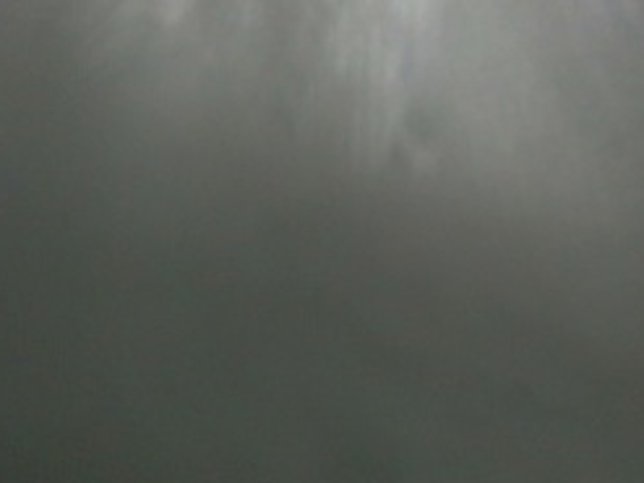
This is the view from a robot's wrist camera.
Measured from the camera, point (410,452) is 10.6 cm away.
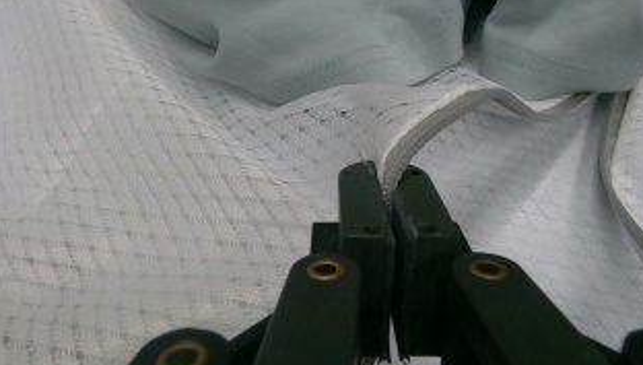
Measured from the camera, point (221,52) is 16.4 cm away.
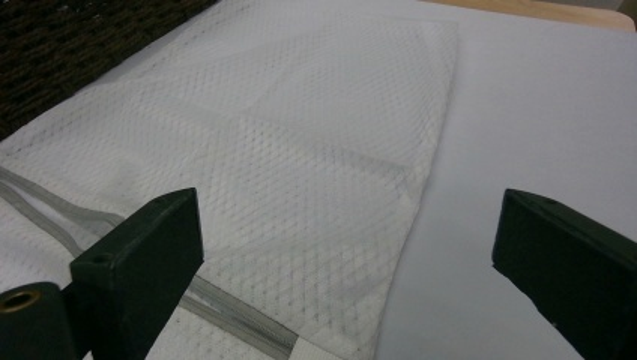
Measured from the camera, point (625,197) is 18.9 cm away.
